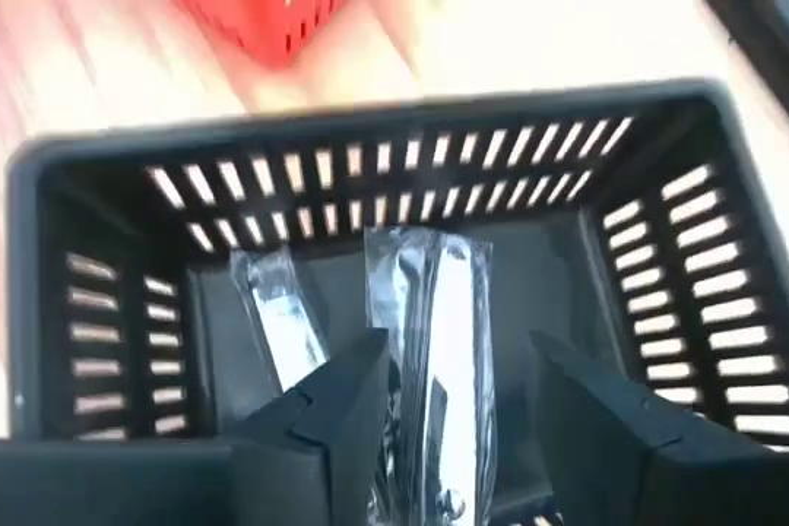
Operator: In tool terms, how much left/right and up/down until the tool tip points at the silvery packet at pixel (431,309), in metres?
Robot: left: 0.007 and up: 0.000
Operator: In tool terms, how much left/right and up/down until the tool tip points at the black basket at pixel (396,162), in metres?
Robot: left: 0.016 and up: 0.039
Operator: Depth estimate for the black basket at pixel (396,162), please. In metres, please.
Robot: 0.111
Operator: How far is it, along the gripper's heading, from the fingertips to the silvery packet at pixel (431,309), in metres?
Robot: 0.020
